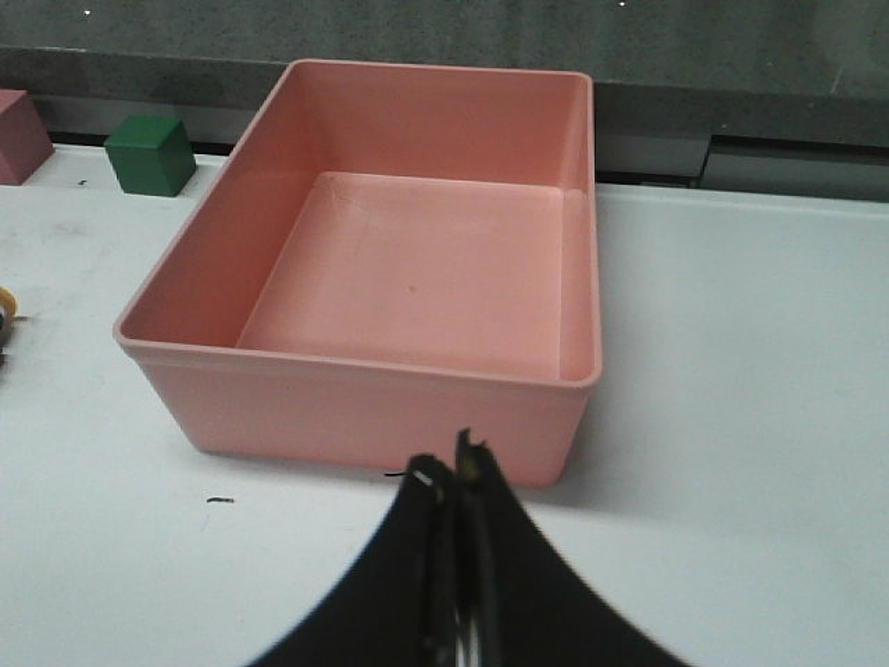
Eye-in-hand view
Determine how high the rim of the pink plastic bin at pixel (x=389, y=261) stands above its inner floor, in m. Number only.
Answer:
0.098
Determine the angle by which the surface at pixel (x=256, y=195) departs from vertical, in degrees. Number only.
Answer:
3
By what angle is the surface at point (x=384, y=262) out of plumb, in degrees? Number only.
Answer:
89
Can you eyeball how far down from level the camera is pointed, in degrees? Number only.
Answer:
46
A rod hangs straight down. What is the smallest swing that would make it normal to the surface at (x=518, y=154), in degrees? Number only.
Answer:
89
